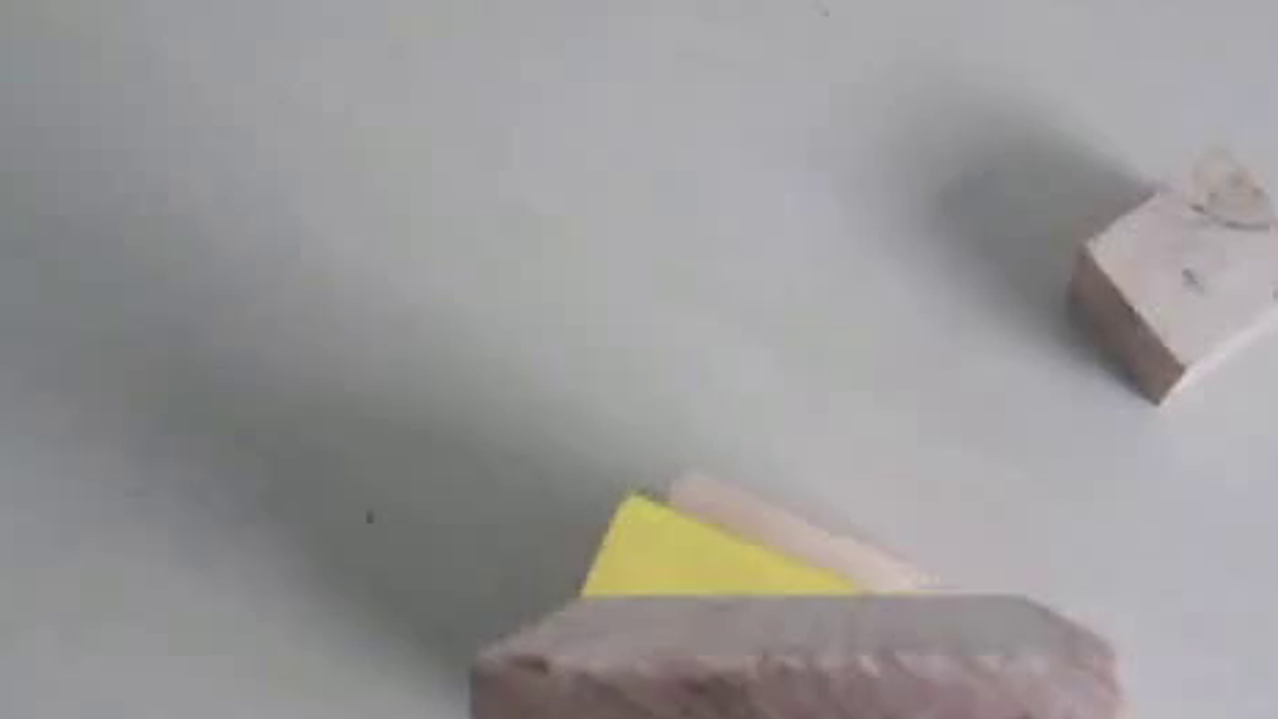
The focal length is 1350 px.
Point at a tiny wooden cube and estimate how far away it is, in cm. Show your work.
Position in the image: (1199, 271)
Opposite edges: (1101, 340), (1276, 215)
Span in the image = √((1276 - 1101)² + (340 - 215)²) = 215 px
Physical span ≈ 5.1 cm
Distance = focal length · physical span / span in the image = 1350 · 5.1 / 215 = 32.0 cm
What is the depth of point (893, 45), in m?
0.377
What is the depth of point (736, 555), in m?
0.219
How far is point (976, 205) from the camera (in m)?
0.367
